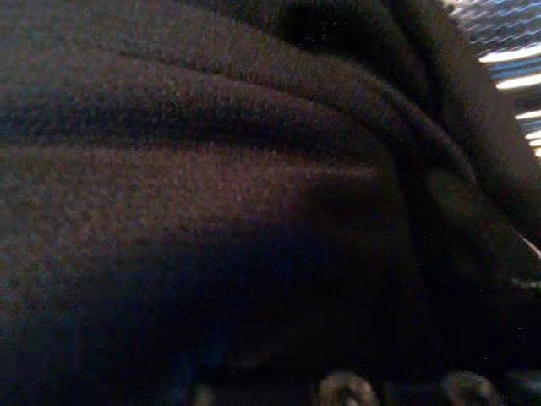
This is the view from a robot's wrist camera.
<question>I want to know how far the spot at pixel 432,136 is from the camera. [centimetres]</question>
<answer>7.5 centimetres from the camera.</answer>
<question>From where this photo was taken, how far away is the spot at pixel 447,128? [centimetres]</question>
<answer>That's 7.8 centimetres.</answer>
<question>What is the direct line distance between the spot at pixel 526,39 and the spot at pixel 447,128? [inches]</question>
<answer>Estimated: 14.4 inches.</answer>
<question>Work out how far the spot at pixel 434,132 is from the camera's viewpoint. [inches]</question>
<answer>That's 3.0 inches.</answer>
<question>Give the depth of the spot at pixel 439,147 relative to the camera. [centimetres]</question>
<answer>Estimated at 7.5 centimetres.</answer>
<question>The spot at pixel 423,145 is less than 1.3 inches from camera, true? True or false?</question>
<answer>False.</answer>
